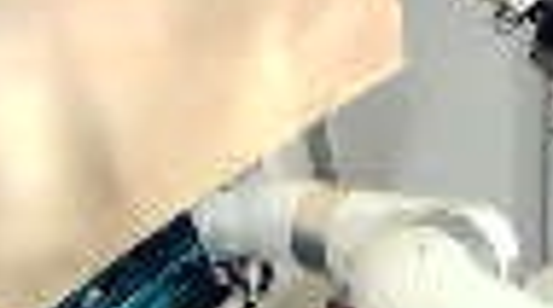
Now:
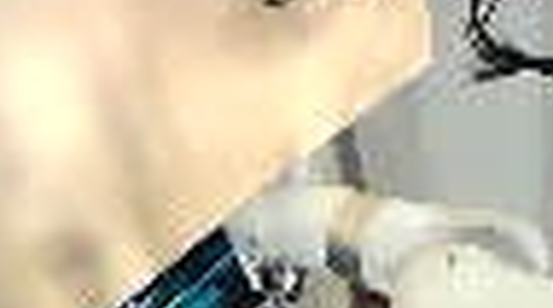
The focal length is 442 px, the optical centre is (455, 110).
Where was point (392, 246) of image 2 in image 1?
[360, 233]
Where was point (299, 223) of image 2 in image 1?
[265, 213]
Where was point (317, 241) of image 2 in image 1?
[282, 229]
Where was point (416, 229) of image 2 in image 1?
[384, 216]
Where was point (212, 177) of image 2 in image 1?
[176, 166]
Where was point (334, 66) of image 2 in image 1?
[300, 64]
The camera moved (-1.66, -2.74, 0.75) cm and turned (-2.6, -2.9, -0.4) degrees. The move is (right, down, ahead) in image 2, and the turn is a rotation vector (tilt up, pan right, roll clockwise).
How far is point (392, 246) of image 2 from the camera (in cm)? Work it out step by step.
In image 1: (360, 233)
Lens distortion: small
Corrected for the turn = (360, 233) rotated by (2.6, 2.9, 0.4) degrees = (383, 210)
Disparity in y = 210 − 246 = -36 px
Pixels from centre = 210 − 110 = 100 px
Depth = (focal length × move down − pixels from centre × move ahead) ÷ disparity = (442 × (-2.74) − 100 × 0.75) ÷ (-36) = (-1211.08 − 75) ÷ (-36) = -1286.08 ÷ (-36) = 35.7 cm
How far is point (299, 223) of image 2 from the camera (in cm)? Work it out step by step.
In image 1: (265, 213)
Lens distortion: too large to triangulate
Depth ≈ 41.0 cm
